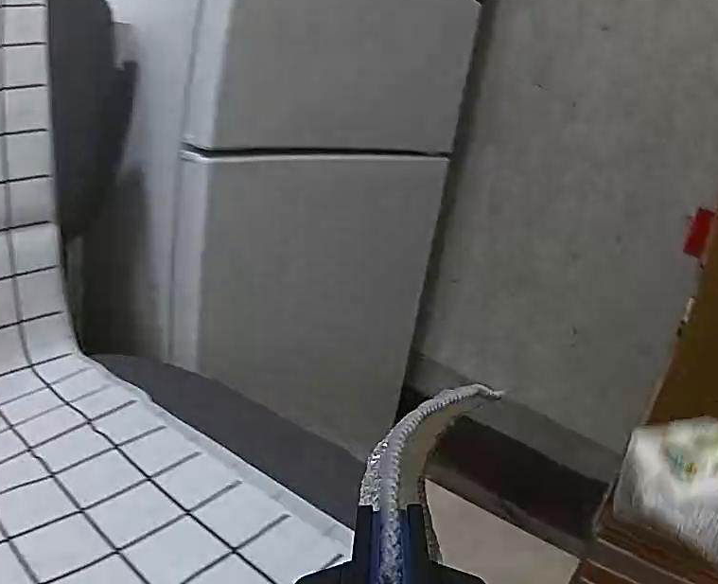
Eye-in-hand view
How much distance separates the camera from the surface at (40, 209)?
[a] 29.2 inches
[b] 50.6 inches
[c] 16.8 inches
c
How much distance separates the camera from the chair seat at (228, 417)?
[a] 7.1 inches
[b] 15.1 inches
b
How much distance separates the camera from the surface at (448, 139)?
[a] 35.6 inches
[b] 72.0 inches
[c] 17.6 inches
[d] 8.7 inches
a
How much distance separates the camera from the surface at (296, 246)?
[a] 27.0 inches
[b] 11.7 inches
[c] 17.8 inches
a
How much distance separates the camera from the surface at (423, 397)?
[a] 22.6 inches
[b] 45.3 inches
b
